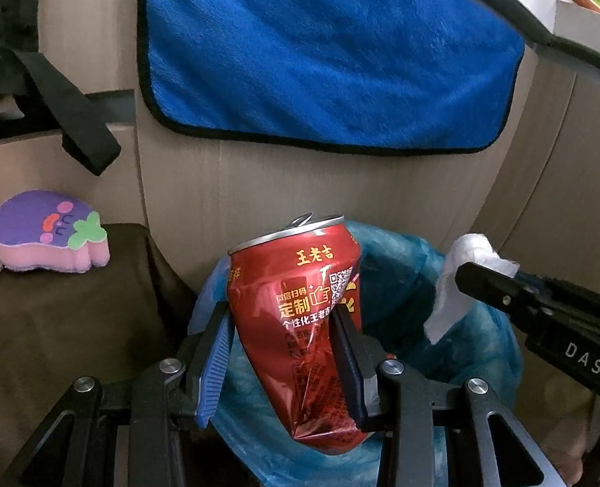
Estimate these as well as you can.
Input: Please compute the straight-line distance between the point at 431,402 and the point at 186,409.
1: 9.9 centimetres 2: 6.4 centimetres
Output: 2
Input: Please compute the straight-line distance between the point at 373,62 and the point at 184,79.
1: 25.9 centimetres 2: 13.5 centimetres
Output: 2
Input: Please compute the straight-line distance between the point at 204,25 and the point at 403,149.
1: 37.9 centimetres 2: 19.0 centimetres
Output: 2
